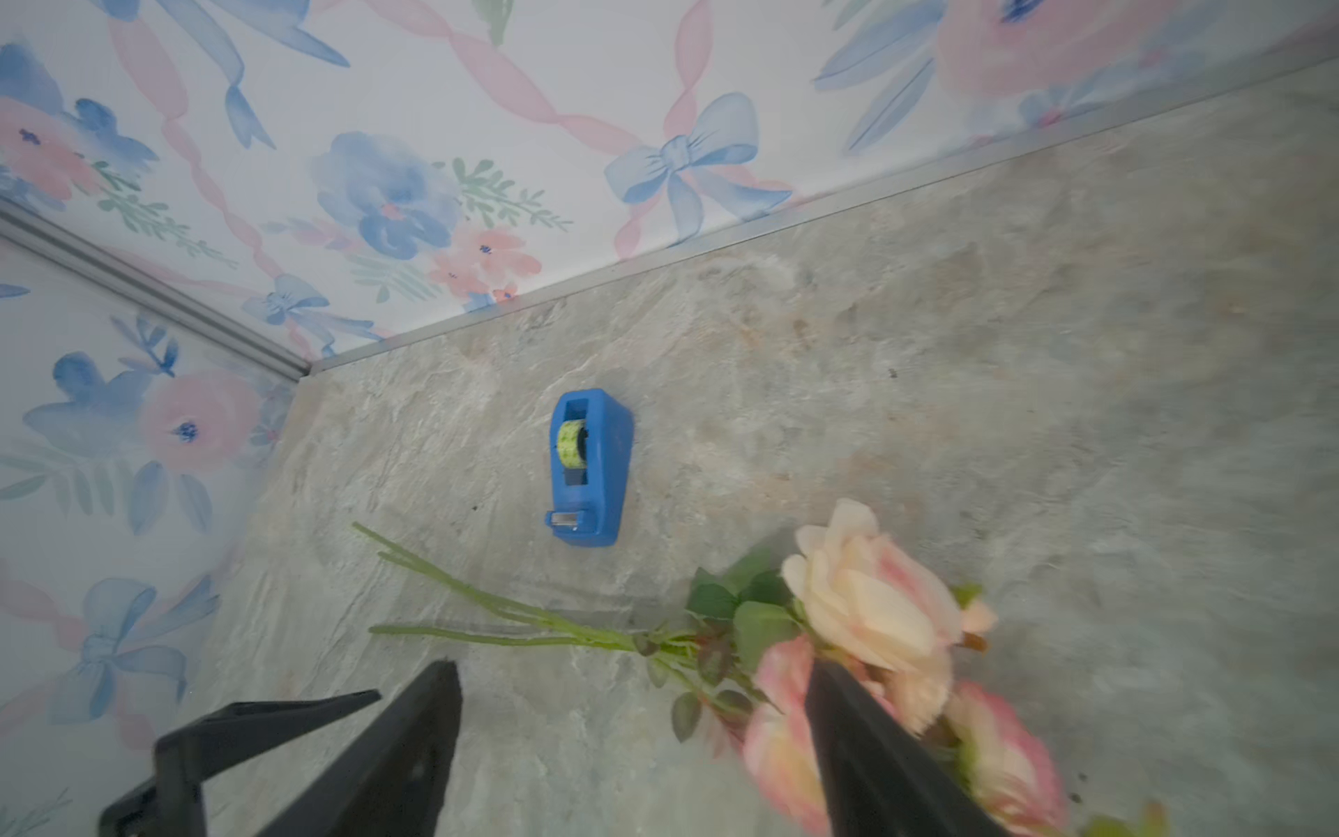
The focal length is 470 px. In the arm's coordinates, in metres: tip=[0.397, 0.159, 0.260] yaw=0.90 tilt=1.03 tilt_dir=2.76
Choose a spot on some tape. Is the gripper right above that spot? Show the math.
Tape: at (574, 428)
Going straight down, the gripper lands at: (785, 692)
Offset right in the picture ≈ -0.147 m
Offset up in the picture ≈ 0.174 m
Picture right, in the arm's axes = (cos(yaw), sin(yaw)) = (cos(0.90), sin(0.90)) = (0.622, 0.783)
Picture up, in the arm's axes = (-sin(yaw), cos(yaw)) = (-0.783, 0.622)
Move = offset right × picture right + offset up × picture up = -0.147 × (0.622, 0.783) + 0.174 × (-0.783, 0.622) = (-0.228, -0.007) m
Target = tip + move = (0.397, 0.159) + (-0.228, -0.007) = (0.169, 0.152) m
Length of the move = √((-0.228)² + (-0.007)²) = 0.228 m
Lined up (within 0.02 m)? 0.228 ≥ 0.02, so no
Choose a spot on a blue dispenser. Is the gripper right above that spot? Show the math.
Blue dispenser: at (588, 489)
Going straight down, the gripper lands at: (785, 692)
Offset right in the picture ≈ -0.149 m
Offset up in the picture ≈ 0.136 m
Picture right, in the arm's axes = (cos(yaw), sin(yaw)) = (cos(0.90), sin(0.90)) = (0.622, 0.783)
Picture up, in the arm's axes = (-sin(yaw), cos(yaw)) = (-0.783, 0.622)
Move = offset right × picture right + offset up × picture up = -0.149 × (0.622, 0.783) + 0.136 × (-0.783, 0.622) = (-0.199, -0.032) m
Target = tip + move = (0.397, 0.159) + (-0.199, -0.032) = (0.198, 0.127) m
Length of the move = √((-0.199)² + (-0.032)²) = 0.202 m
Lined up (within 0.02 m)? 0.202 ≥ 0.02, so no
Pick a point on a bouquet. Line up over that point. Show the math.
Bouquet: at (853, 605)
Going straight down, the gripper lands at: (785, 692)
Offset right in the picture ≈ 0.036 m
Offset up in the picture ≈ 0.034 m
Picture right, in the arm's axes = (cos(yaw), sin(yaw)) = (cos(0.90), sin(0.90)) = (0.622, 0.783)
Picture up, in the arm's axes = (-sin(yaw), cos(yaw)) = (-0.783, 0.622)
Move = offset right × picture right + offset up × picture up = 0.036 × (0.622, 0.783) + 0.034 × (-0.783, 0.622) = (-0.004, 0.049) m
Target = tip + move = (0.397, 0.159) + (-0.004, 0.049) = (0.393, 0.208) m
Length of the move = √((-0.004)² + 0.049²) = 0.049 m
Lined up before moving (within 0.02 m)? 0.049 ≥ 0.02, so no
